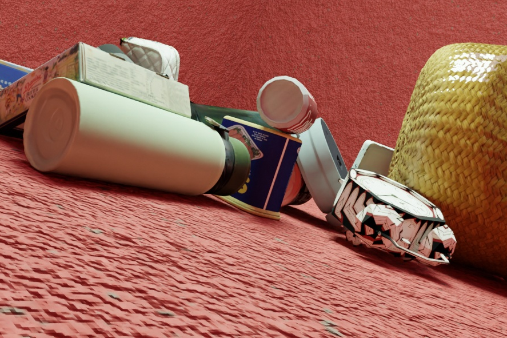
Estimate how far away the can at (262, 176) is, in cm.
61.1
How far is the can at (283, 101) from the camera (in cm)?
57.0
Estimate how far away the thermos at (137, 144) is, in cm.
49.1
